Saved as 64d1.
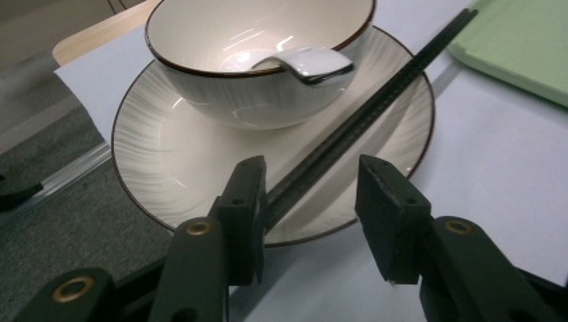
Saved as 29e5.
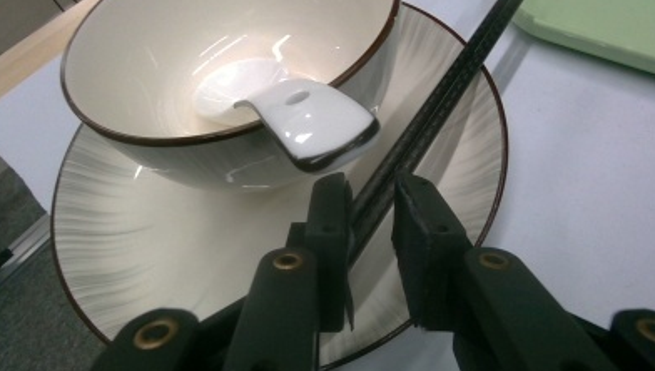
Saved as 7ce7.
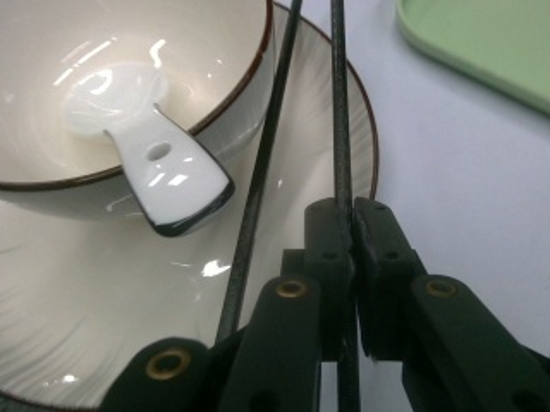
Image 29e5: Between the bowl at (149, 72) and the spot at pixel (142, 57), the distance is 6 mm.
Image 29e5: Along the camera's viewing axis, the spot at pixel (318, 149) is 66 mm out.
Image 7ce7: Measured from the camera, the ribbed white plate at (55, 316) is 151 mm away.
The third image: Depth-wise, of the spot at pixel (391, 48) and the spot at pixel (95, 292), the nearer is the spot at pixel (95, 292).
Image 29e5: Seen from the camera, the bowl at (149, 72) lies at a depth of 149 mm.
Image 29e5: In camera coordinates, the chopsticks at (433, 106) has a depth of 131 mm.
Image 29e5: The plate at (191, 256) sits 153 mm from the camera.
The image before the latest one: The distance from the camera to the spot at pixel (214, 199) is 165 mm.
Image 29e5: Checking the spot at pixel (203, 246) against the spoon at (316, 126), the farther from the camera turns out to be the spot at pixel (203, 246).
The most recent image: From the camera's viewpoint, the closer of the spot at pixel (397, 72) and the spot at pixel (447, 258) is the spot at pixel (447, 258).
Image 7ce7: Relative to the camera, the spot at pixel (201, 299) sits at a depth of 150 mm.
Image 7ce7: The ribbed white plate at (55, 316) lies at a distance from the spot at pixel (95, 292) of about 16 mm.
